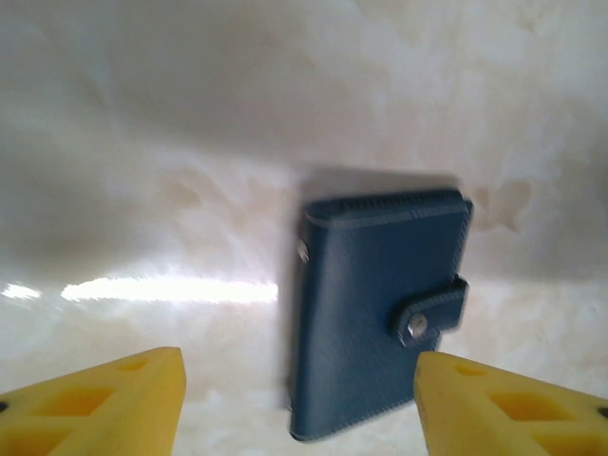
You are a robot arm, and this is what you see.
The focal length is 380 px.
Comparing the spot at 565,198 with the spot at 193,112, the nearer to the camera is the spot at 193,112.
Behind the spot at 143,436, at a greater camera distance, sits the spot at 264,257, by sixty-three millimetres.
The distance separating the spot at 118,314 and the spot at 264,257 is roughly fifty-two millimetres.
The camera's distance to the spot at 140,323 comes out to one hundred twenty-five millimetres.
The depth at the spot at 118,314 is one hundred twenty millimetres.
